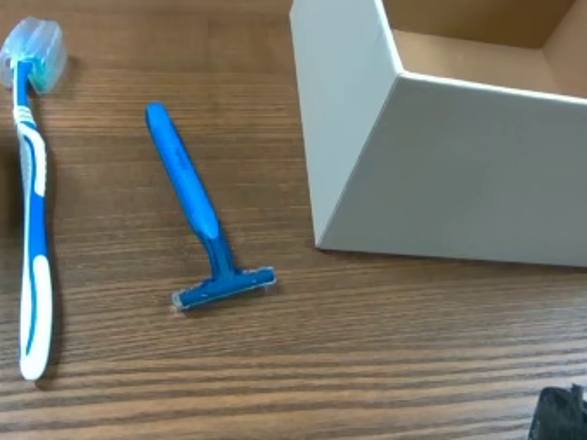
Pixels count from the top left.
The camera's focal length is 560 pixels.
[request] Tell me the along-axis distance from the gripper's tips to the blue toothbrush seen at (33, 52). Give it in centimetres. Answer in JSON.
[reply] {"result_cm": 21.3}
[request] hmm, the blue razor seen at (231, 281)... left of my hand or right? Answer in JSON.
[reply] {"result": "left"}
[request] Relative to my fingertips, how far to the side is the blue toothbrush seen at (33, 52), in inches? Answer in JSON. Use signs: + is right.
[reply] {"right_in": -4.5}
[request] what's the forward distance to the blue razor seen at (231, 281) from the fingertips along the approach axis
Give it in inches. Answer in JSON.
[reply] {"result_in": 5.0}
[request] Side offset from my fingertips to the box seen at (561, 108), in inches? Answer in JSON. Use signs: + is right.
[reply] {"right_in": 4.2}
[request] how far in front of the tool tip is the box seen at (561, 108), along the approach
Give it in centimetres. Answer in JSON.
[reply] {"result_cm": 12.6}
